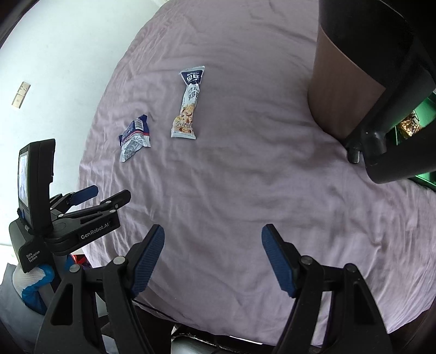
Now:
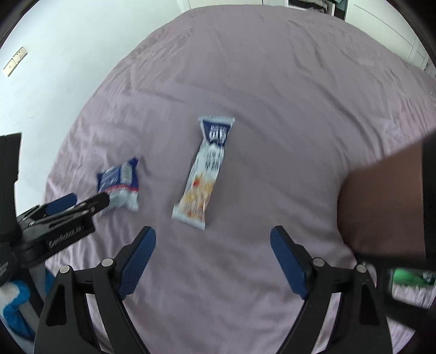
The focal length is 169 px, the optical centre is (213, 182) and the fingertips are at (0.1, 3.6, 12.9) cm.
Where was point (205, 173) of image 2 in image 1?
[188, 102]
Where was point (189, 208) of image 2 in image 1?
[179, 124]
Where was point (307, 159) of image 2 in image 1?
[265, 74]
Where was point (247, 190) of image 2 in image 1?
[221, 104]
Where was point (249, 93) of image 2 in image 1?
[213, 48]
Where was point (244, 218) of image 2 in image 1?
[221, 122]
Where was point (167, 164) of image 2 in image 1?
[165, 110]
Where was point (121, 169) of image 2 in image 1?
[135, 122]
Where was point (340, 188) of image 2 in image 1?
[304, 88]
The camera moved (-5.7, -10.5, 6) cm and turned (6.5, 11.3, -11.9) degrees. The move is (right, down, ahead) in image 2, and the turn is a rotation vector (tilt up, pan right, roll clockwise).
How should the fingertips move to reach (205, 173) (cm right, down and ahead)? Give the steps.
Same point in image 1: (188, 102)
Lens distortion: too large to triangulate
Depth: about 20.2 cm
Right of the camera = (x - centre x) * depth / focal length = (205 - 213) * 20.2 / 169 = -1.0 cm
Down from the camera = (y - centre y) * depth / focal length = (173 - 182) * 20.2 / 169 = -1.1 cm
Offset = (right, down, depth) - fingertips = (-1.0, -1.1, 20.2) - (0.1, 3.6, 12.9) = (-1.1, -4.7, 7.3) cm
Would closing now pinch that exact spot? no
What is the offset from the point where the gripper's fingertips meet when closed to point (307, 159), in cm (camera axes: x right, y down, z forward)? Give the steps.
Same point in image 1: (265, 74)
Lens distortion: too large to triangulate
Depth: about 20.0 cm
Right of the camera: about 12.7 cm
Down from the camera: about -3.1 cm
Offset = (right, down, depth) - fingertips = (12.7, -3.1, 20.0) - (0.1, 3.6, 12.9) = (12.6, -6.7, 7.1) cm
Would closing now pinch that exact spot? no
